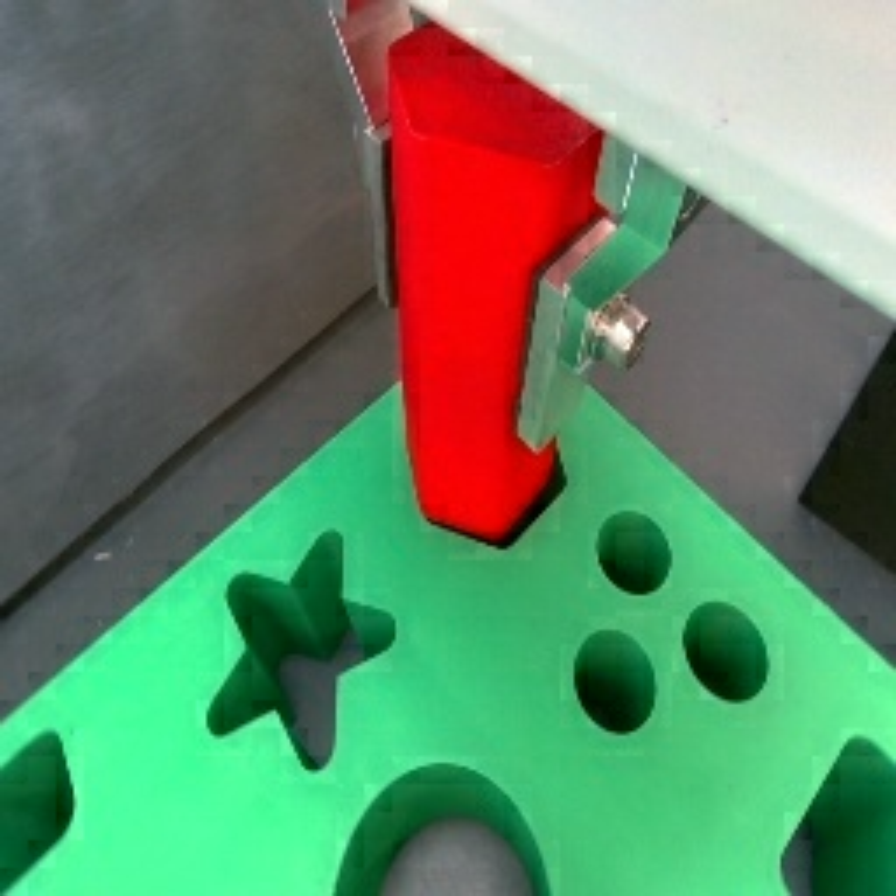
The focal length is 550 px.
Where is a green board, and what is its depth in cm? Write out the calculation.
Position in the image: (631, 691)
Edges: (96, 644), (866, 644)
Size in pixels = 866 - 96 = 770 px
Real size ≈ 22.3 cm
Depth = focal length * real size / size in pixels = 550 * 22.3 / 770 = 15.9 cm
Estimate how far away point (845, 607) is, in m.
0.203
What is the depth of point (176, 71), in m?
0.259
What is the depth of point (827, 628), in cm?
15.0
